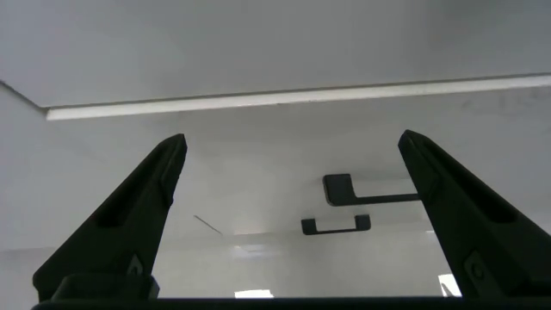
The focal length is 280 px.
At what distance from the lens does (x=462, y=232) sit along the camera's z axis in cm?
8.8

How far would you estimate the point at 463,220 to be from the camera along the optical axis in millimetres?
87

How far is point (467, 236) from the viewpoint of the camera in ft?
0.28

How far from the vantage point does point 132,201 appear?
8.9cm

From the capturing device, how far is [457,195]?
3.52 inches

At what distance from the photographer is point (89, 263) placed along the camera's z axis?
0.07 metres

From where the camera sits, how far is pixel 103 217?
81mm
